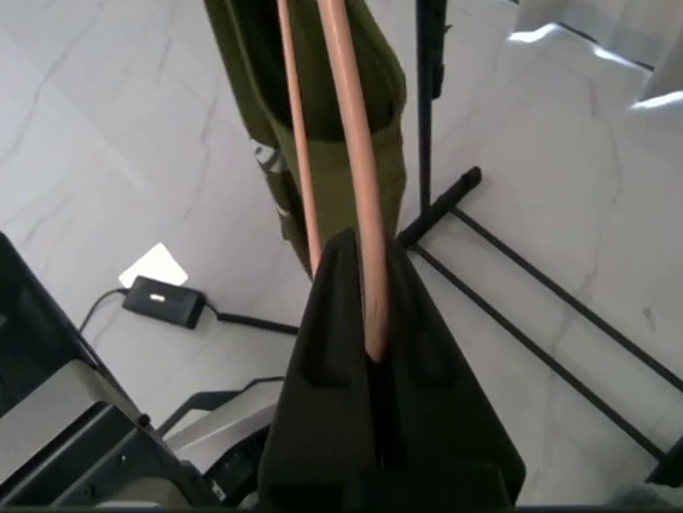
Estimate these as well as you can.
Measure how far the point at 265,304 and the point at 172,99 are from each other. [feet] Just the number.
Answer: 2.8
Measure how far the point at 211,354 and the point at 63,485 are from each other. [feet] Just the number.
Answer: 2.6
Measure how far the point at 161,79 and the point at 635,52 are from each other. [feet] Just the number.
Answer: 4.8
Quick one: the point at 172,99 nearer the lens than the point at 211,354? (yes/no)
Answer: No
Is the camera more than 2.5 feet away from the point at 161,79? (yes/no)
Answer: Yes
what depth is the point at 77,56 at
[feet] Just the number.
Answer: 5.6
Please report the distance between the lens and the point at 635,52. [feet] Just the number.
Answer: 4.1
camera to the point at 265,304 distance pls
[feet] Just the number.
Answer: 3.9
